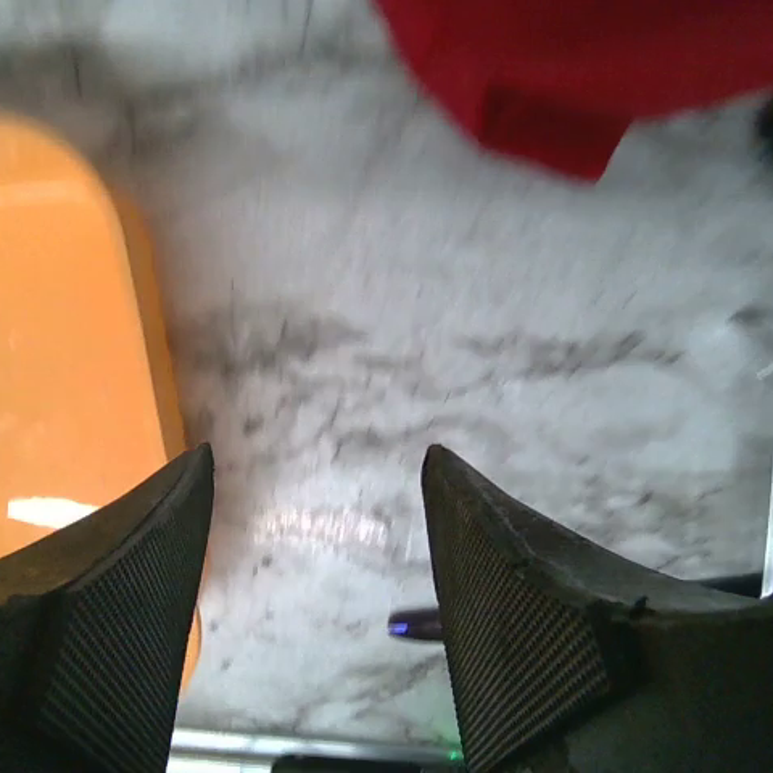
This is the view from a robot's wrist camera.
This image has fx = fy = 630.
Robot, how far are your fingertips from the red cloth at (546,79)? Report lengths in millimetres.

159

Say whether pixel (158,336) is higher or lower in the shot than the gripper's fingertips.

higher

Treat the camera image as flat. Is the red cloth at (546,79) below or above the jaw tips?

above

